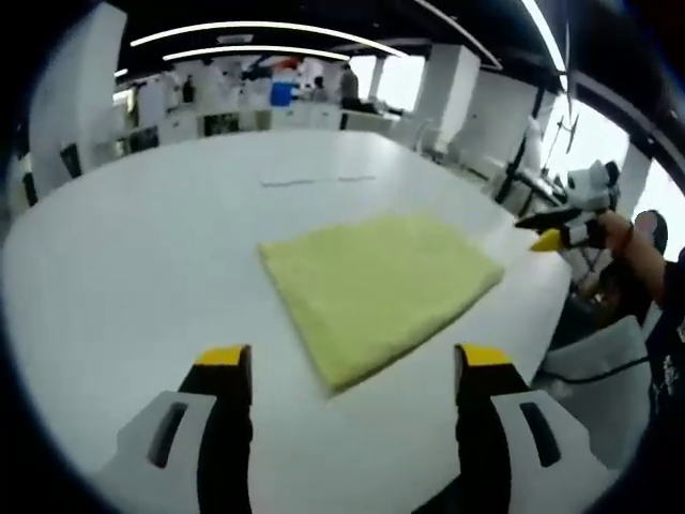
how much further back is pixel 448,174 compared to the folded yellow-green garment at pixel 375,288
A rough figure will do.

551 millimetres

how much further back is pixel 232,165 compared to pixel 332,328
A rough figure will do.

303 millimetres

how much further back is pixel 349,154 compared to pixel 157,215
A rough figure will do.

421 millimetres

